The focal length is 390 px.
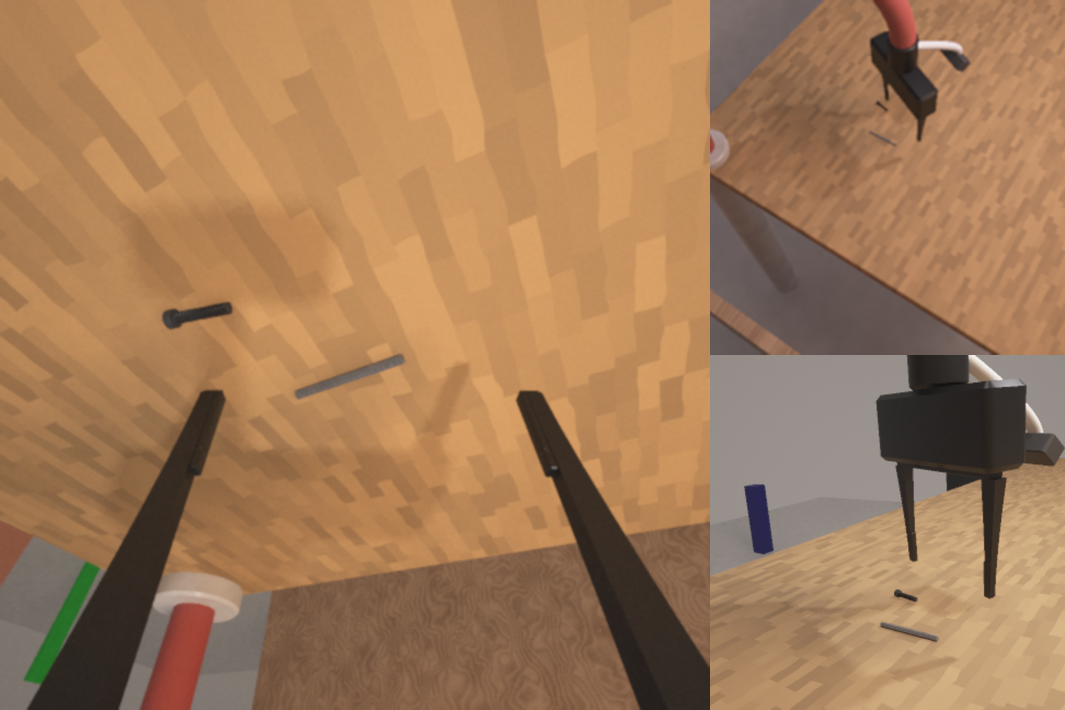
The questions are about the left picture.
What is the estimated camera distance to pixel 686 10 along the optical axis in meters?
0.11

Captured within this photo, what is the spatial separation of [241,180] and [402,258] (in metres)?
0.07

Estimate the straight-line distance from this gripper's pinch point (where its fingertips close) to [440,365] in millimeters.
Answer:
73

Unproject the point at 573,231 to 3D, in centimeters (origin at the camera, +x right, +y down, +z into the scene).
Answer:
(8.8, -5.0, 15.8)

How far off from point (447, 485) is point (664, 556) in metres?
0.36

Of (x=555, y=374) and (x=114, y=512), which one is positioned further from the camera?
(x=114, y=512)

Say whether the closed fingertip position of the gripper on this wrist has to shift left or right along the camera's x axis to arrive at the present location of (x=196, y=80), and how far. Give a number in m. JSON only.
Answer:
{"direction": "left", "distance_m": 0.058}

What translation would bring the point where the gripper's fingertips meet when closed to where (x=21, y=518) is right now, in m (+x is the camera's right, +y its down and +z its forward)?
(-0.289, 0.124, 0.186)

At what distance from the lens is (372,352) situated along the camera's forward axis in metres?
0.20

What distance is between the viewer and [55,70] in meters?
0.13

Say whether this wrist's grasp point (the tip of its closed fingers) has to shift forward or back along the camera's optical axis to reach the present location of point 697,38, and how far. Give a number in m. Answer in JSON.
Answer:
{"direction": "back", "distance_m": 0.027}

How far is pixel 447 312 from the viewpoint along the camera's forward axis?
0.18 meters

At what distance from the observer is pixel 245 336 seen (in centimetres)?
19.7

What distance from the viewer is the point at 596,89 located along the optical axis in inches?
5.00

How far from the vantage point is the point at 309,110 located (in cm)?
13.3

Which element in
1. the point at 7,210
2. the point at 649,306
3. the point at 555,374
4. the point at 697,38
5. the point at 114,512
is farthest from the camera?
the point at 114,512

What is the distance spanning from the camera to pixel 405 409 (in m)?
0.23

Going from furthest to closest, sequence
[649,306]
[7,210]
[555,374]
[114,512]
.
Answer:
[114,512] → [555,374] → [649,306] → [7,210]

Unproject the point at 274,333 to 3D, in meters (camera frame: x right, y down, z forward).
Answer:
(-0.040, -0.011, 0.195)

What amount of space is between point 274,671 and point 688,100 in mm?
704

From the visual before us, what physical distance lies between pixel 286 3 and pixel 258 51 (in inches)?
0.61

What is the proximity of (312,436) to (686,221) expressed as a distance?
8.30 inches

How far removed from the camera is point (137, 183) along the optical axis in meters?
0.15

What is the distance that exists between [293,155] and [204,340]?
102mm

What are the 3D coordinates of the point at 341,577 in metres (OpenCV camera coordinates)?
(-0.013, 0.223, 0.393)

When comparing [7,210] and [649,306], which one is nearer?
[7,210]
